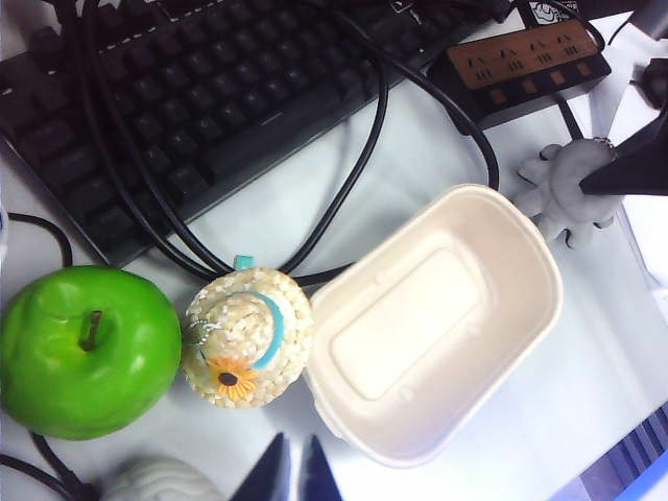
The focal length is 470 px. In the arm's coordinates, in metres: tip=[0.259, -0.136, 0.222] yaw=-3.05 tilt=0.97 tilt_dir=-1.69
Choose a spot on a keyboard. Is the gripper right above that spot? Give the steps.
Keyboard: pixel (210, 94)
Spot straight below the gripper: (214, 458)
Gap right in the picture: about -0.035 m
Gap up in the picture: about 0.208 m
Picture right, in the arm's axes = (cos(yaw), sin(yaw)) = (cos(-3.05), sin(-3.05)) = (-0.996, -0.091)
Picture up, in the arm's axes = (-sin(yaw), cos(yaw)) = (0.091, -0.996)
Move = gap right * picture right + gap up * picture up = -0.035 * (-0.996, -0.091) + 0.208 * (0.091, -0.996) = (0.054, -0.204) m
Target = tip + move = (0.259, -0.136) + (0.054, -0.204) = (0.313, -0.340) m
Length of the move = sqrt(0.054^2 + (-0.204)^2) = 0.211 m
Lined up (within 0.02 m)? 0.211 >= 0.02, so no
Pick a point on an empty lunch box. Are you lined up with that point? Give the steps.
Empty lunch box: pixel (522, 314)
Spot straight below the gripper: (214, 458)
Gap right in the picture: about 0.213 m
Gap up in the picture: about 0.106 m
Picture right, in the arm's axes = (cos(yaw), sin(yaw)) = (cos(-3.05), sin(-3.05)) = (-0.996, -0.091)
Picture up, in the arm's axes = (-sin(yaw), cos(yaw)) = (0.091, -0.996)
Move = gap right * picture right + gap up * picture up = 0.213 * (-0.996, -0.091) + 0.106 * (0.091, -0.996) = (-0.203, -0.125) m
Target = tip + move = (0.259, -0.136) + (-0.203, -0.125) = (0.056, -0.261) m
Length of the move = sqrt((-0.203)^2 + (-0.125)^2) = 0.238 m
Lined up (within 0.02 m)? 0.238 >= 0.02, so no
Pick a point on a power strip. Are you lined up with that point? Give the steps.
Power strip: pixel (522, 63)
Spot straight below the gripper: (214, 458)
Gap right in the picture: about 0.227 m
Gap up in the picture: about 0.339 m
Picture right, in the arm's axes = (cos(yaw), sin(yaw)) = (cos(-3.05), sin(-3.05)) = (-0.996, -0.091)
Picture up, in the arm's axes = (-sin(yaw), cos(yaw)) = (0.091, -0.996)
Move = gap right * picture right + gap up * picture up = 0.227 * (-0.996, -0.091) + 0.339 * (0.091, -0.996) = (-0.195, -0.358) m
Target = tip + move = (0.259, -0.136) + (-0.195, -0.358) = (0.064, -0.494) m
Length of the move = sqrt((-0.195)^2 + (-0.358)^2) = 0.408 m
Lined up (within 0.02 m)? 0.408 >= 0.02, so no
